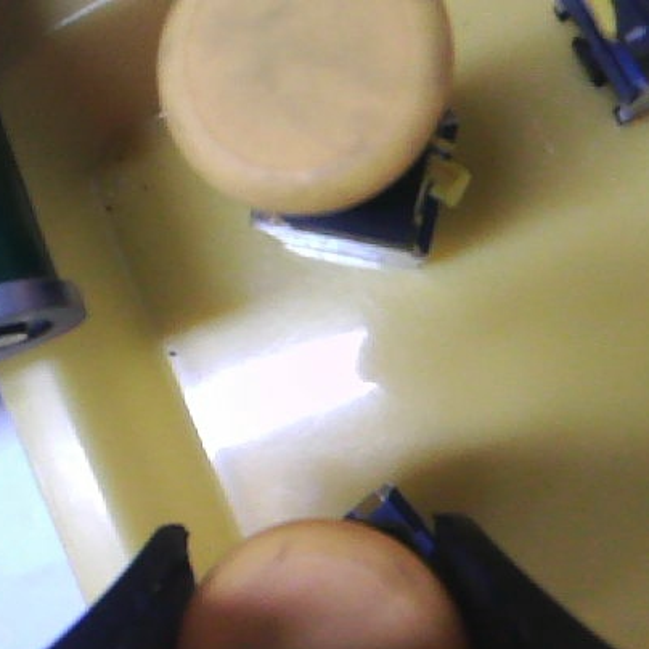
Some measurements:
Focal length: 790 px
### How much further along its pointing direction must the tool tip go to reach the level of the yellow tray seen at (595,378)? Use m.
That'd be 0.057 m.

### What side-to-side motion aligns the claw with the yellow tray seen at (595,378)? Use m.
Should be 0.057 m right.

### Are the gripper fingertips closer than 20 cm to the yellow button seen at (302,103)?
yes

